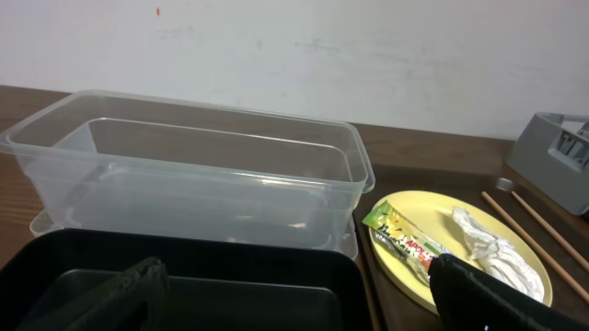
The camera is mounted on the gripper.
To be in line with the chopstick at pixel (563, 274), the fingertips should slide 12 inches right.
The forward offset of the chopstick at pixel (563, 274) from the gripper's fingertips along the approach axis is 7 inches.
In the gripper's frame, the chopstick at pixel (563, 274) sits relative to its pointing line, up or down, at 7 inches down.
